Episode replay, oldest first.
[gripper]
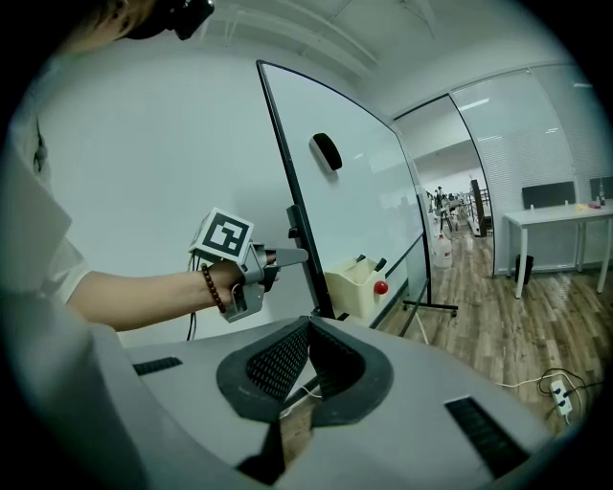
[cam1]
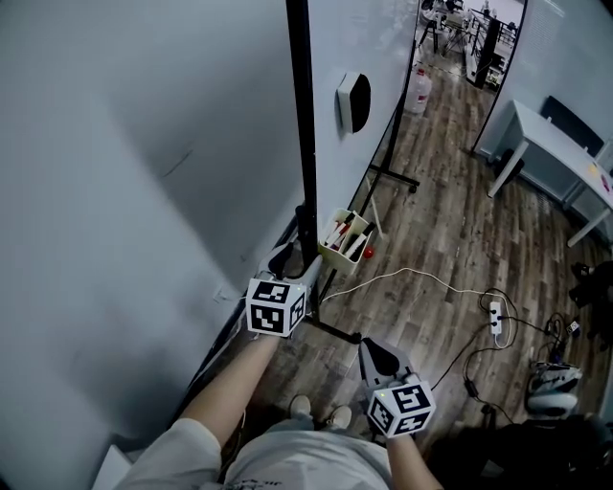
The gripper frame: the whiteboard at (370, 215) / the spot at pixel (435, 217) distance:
259.5 cm.
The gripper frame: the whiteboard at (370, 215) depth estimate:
49.8 cm.
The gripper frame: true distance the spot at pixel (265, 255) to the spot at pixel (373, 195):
48.7 cm.
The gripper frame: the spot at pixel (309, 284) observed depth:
34.2 cm.
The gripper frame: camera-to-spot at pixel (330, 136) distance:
41.8 cm.
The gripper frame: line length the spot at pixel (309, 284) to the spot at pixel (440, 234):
274.1 cm.
